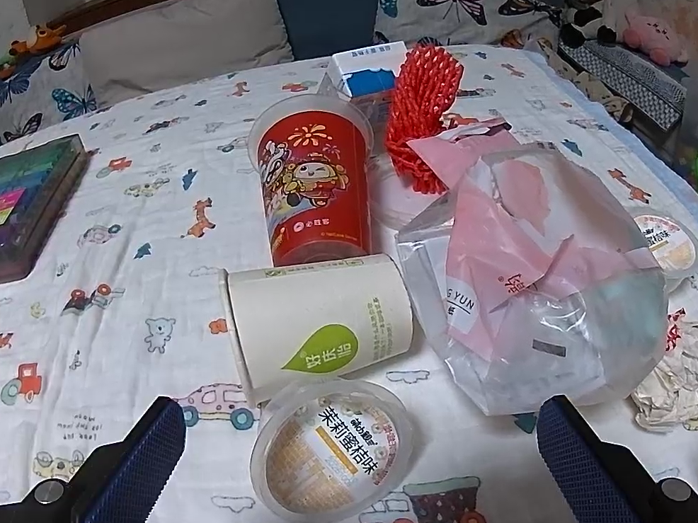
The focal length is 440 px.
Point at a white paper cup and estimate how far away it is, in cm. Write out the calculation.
Position in the image: (313, 321)
Edges: (231, 339), (409, 302)
Size in pixels = √((409 - 231)² + (339 - 302)²) = 182 px
Real size ≈ 8.3 cm
Distance from the camera = focal length · real size / size in pixels = 440 · 8.3 / 182 = 20.1 cm
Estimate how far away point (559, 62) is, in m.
1.082
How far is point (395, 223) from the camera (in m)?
0.311
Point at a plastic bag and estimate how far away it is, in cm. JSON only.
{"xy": [536, 289], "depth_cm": 15.5}
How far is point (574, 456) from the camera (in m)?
0.084
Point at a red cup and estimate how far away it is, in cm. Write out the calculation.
Position in the image: (309, 146)
Edges: (261, 184), (365, 171)
Size in pixels = √((365 - 261)² + (184 - 171)²) = 105 px
Real size ≈ 6.5 cm
Distance from the camera = focal length · real size / size in pixels = 440 · 6.5 / 105 = 27.2 cm
